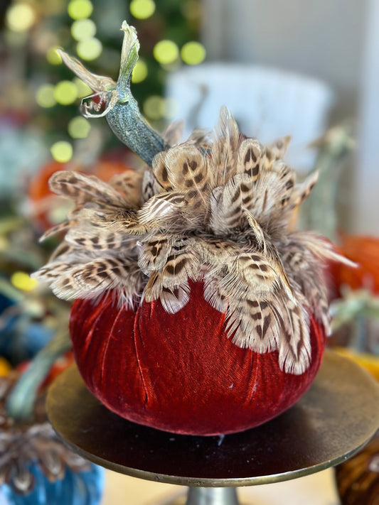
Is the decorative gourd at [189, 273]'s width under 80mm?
no
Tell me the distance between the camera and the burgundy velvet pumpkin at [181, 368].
around 426mm
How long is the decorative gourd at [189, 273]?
around 206mm
